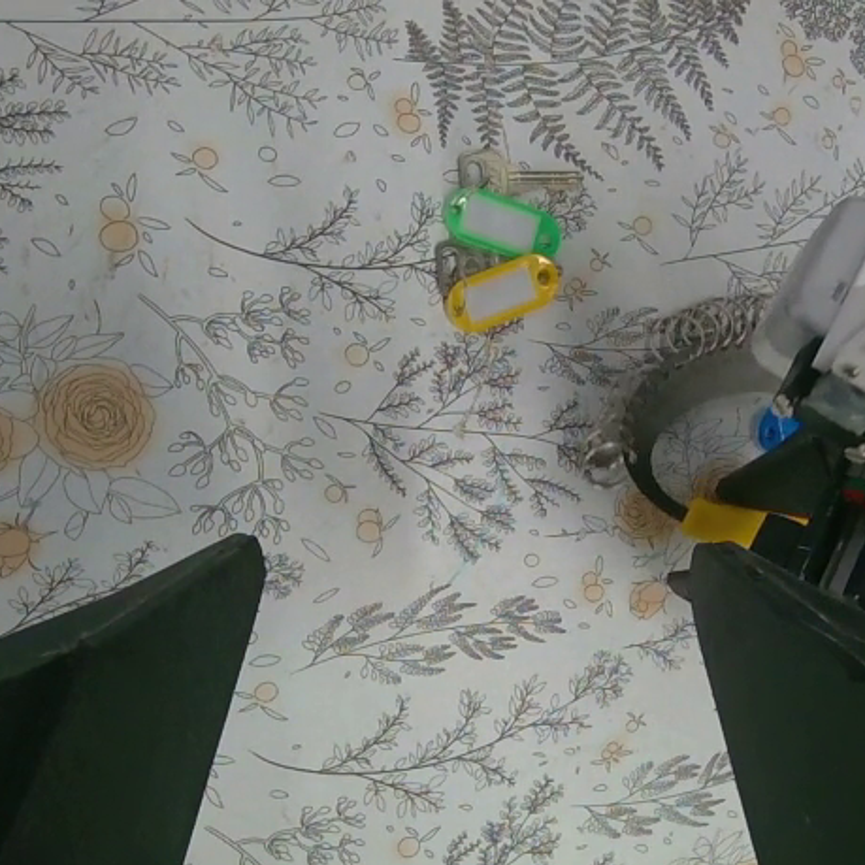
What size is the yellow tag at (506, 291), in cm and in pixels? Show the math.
Actual size: about 4.8 cm
Endpoints: (449, 314), (556, 272)
Apparent size = sqrt((556 - 449)^2 + (314 - 272)^2) = 115 px
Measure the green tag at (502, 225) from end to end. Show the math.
Actual size: about 4.7 cm
Endpoints: (447, 209), (557, 242)
Apparent size = sqrt((557 - 447)^2 + (242 - 209)^2) = 115 px
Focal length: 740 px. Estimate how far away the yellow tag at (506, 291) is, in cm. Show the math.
Depth = focal length * actual size / apparent size = 740 * 4.8 / 115 = 30.9 cm
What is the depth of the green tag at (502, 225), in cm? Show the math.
Depth = focal length * actual size / apparent size = 740 * 4.7 / 115 = 30.2 cm
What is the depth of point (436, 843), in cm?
30.4
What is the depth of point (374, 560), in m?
0.291
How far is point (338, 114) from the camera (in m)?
0.279
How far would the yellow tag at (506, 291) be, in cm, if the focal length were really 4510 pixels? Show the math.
Depth = focal length * actual size / apparent size = 4510 * 4.8 / 115 = 188.2 cm
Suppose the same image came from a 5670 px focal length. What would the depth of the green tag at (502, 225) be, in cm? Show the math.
Depth = focal length * actual size / apparent size = 5670 * 4.7 / 115 = 231.7 cm
